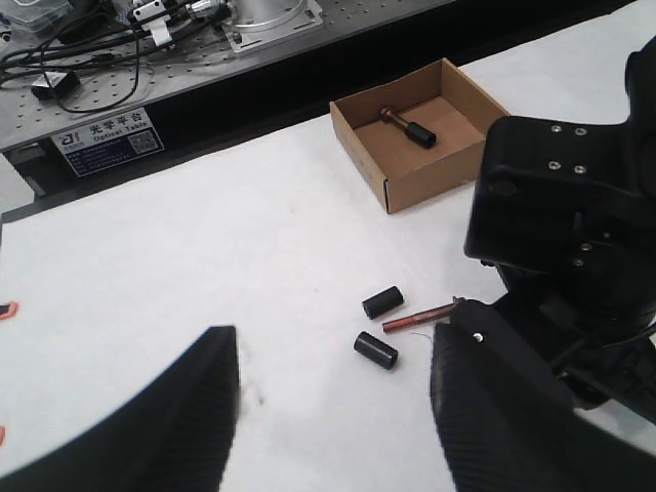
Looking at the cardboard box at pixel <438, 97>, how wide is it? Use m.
0.16 metres
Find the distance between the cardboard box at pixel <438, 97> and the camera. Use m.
0.62 metres
